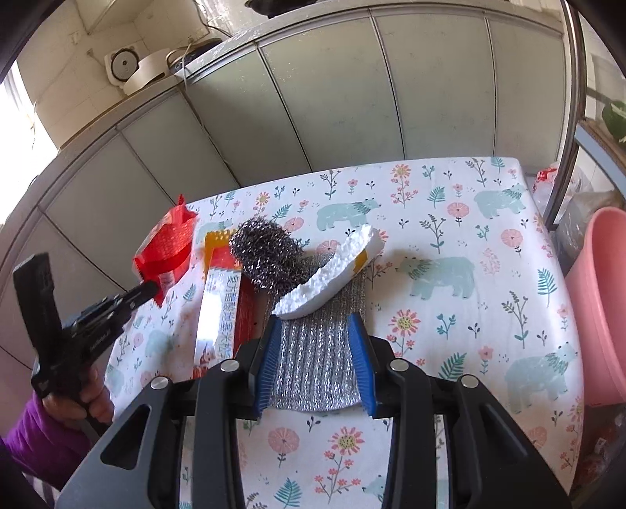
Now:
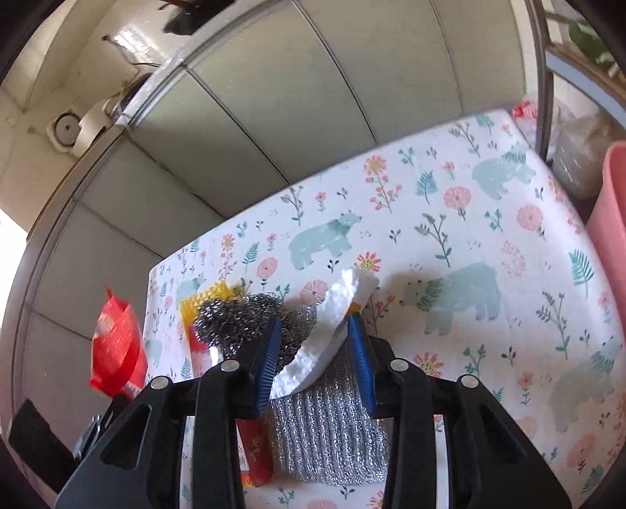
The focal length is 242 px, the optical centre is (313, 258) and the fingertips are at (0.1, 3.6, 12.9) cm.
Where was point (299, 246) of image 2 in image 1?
[325, 214]
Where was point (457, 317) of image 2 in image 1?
[437, 290]
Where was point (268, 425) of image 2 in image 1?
[260, 344]
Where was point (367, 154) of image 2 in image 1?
[398, 162]
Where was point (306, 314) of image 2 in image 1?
[319, 261]
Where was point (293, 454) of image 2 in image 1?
[274, 374]
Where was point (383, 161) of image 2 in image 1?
[408, 170]
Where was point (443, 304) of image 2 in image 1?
[429, 278]
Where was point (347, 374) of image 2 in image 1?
[341, 310]
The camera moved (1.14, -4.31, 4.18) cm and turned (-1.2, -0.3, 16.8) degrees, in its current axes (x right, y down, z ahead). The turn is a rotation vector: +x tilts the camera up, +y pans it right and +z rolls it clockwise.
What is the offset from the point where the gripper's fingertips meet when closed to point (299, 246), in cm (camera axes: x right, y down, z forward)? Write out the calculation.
Same point in image 1: (325, 214)
Lens distortion: small
Without the rotation = (325, 214) rotated by (1.2, 0.3, -16.8) degrees = (312, 207)
Shift in y = 207 - 246 = -39 px
Pixels from centre = 207 - 258 = -51 px
Depth = (focal length * move down - pixels from centre * move ahead) / shift = (242 * (-4.31) - (-51) * 4.18) / (-39) = (-1043.02 - (-213.18)) / (-39) = -829.84 / (-39) = 21.3 cm
Right of the camera = (x - centre x) * depth / focal length = (299 - 313) * 21.3 / 242 = -1.2 cm
Down from the camera = (y - centre y) * depth / focal length = (246 - 258) * 21.3 / 242 = -1.1 cm
From the fingertips = (right, down, depth) - fingertips = (-1.2, -1.1, 21.3) - (0.1, 3.6, 12.9) = (-1.3, -4.7, 8.4) cm
Is that point where the fingertips would close? no
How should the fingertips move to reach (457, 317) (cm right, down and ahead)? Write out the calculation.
Same point in image 1: (437, 290)
Lens distortion: too large to triangulate
Depth by eye ~ 12.2 cm
Right of the camera ~ 8.6 cm
Down from the camera ~ 3.5 cm
From the fingertips = (right, down, depth) - fingertips = (8.6, 3.5, 12.2) - (0.1, 3.6, 12.9) = (8.5, -0.1, -0.7) cm
Is that point where the fingertips would close? no
